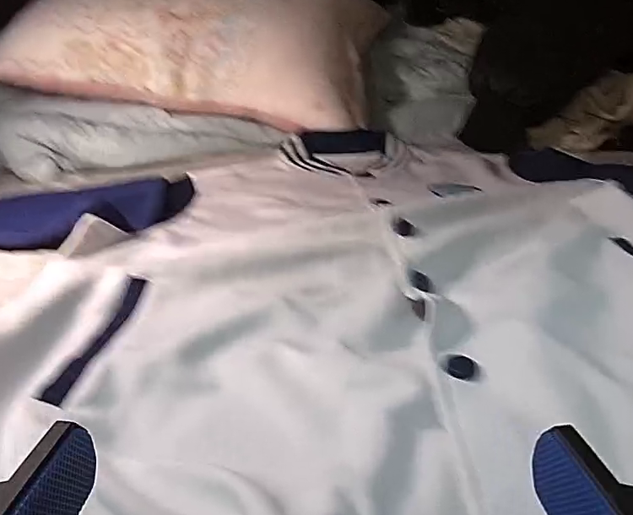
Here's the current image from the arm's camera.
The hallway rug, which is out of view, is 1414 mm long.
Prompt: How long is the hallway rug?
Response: 1414 mm

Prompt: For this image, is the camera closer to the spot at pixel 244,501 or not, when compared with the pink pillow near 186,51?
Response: yes

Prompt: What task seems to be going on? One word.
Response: Folding

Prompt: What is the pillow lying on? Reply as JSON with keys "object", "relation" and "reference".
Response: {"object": "pink pillow", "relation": "on", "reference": "pale bedding"}

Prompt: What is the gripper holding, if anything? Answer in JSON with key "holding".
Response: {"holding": null}

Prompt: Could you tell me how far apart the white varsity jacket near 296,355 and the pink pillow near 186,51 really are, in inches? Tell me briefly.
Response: 24.6 inches or so.

